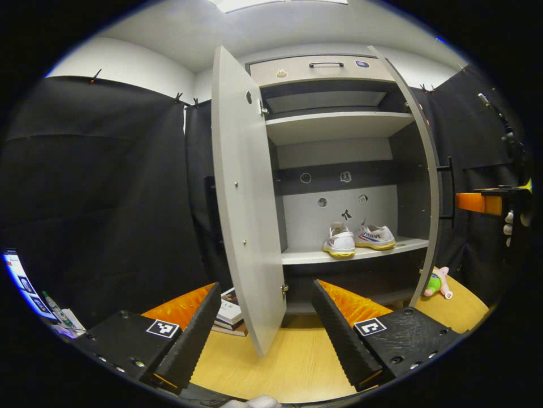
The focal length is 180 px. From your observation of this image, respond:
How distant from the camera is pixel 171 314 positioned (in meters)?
0.081

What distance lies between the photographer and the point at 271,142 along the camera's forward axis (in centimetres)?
58.5

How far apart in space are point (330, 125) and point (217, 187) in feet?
1.451

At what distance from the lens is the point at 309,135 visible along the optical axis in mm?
588

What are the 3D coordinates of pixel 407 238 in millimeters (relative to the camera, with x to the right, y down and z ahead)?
(460, 132, 475)

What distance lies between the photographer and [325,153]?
656 millimetres

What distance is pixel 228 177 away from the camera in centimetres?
23.9

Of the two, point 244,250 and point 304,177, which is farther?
point 304,177

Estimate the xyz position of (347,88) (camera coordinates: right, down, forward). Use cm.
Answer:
(26.2, -45.1, 46.2)

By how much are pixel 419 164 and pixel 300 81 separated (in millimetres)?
464

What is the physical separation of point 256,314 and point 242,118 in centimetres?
40.4

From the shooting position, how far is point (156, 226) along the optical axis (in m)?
0.752

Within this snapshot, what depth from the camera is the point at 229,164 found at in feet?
0.806

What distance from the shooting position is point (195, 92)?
106.0 cm

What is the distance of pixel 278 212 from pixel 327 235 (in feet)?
0.813

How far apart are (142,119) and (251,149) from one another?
2.723ft

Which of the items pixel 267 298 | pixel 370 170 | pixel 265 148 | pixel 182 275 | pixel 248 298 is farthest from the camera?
pixel 182 275

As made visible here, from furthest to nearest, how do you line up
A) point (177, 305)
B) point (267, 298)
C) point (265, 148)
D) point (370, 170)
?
point (370, 170)
point (265, 148)
point (267, 298)
point (177, 305)

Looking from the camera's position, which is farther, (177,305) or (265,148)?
(265,148)

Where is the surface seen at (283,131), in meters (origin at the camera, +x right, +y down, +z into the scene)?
(0.039, -0.262, 0.536)

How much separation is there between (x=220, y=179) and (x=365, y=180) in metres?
0.598

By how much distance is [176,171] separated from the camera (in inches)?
34.75
